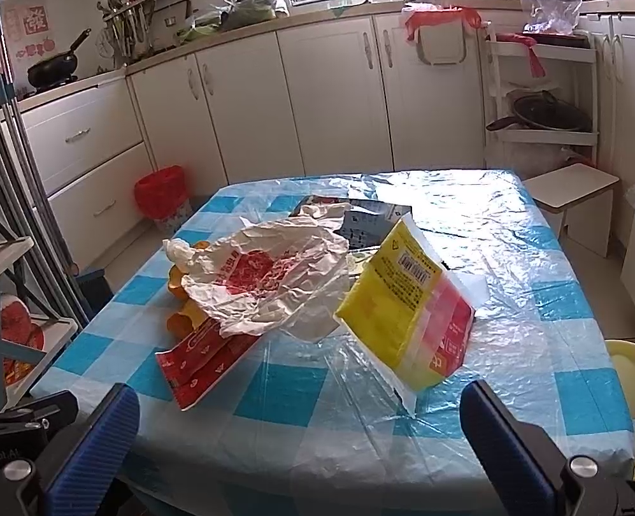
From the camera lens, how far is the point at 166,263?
1.532 feet

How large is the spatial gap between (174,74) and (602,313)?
1727 millimetres

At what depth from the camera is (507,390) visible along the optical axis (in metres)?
0.226

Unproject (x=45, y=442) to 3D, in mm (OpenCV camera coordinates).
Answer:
(-111, 75, 119)

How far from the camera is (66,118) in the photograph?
1.186m

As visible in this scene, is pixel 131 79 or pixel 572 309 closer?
pixel 572 309

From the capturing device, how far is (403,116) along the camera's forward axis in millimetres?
1357

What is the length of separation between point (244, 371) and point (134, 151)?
1.585 m

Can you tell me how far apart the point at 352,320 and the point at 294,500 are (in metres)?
0.120

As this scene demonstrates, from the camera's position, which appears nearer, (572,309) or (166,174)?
(572,309)

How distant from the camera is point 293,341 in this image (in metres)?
0.311

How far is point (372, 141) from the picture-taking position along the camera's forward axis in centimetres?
144.3

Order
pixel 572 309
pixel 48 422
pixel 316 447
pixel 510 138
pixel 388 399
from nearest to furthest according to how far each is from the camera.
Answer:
pixel 48 422 < pixel 316 447 < pixel 388 399 < pixel 572 309 < pixel 510 138

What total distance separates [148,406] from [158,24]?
2073 millimetres

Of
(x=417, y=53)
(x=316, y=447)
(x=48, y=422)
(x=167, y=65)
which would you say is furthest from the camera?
(x=167, y=65)

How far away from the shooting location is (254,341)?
0.825ft

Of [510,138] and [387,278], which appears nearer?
[387,278]

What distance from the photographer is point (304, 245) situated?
299mm

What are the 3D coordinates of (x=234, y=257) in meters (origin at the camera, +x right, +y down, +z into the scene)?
(-0.069, -0.001, 0.322)

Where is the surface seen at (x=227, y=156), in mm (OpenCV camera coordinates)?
(-384, -439, 1614)

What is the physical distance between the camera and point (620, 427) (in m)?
0.171

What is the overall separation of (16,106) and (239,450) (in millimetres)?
916

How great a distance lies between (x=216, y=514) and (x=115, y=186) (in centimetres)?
151.6
